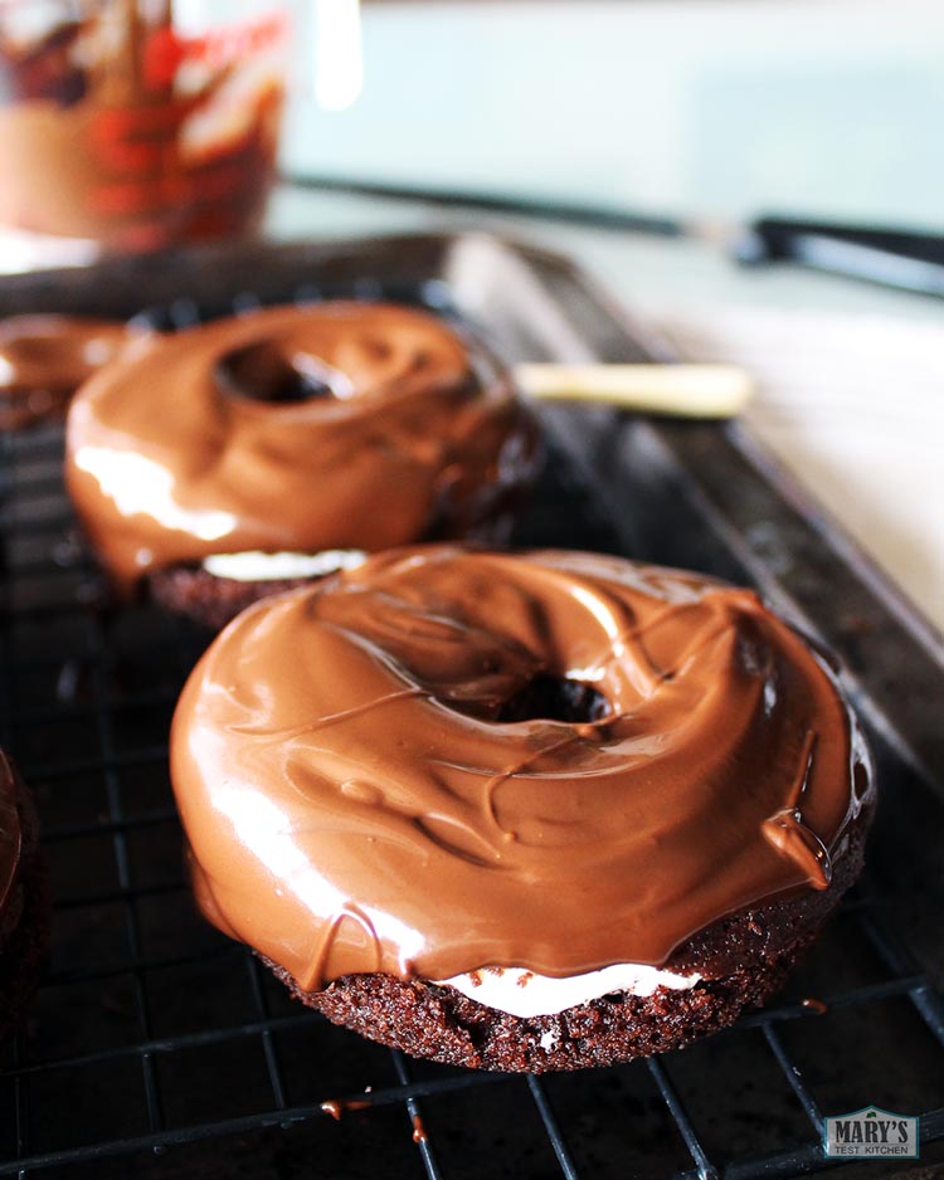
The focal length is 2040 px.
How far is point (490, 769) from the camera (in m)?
0.240
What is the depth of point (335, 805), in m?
0.238
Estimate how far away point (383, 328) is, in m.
0.348
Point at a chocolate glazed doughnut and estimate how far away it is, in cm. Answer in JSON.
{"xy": [519, 803], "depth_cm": 23.6}
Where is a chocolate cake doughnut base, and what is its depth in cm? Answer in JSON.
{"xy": [607, 1018], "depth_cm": 24.1}
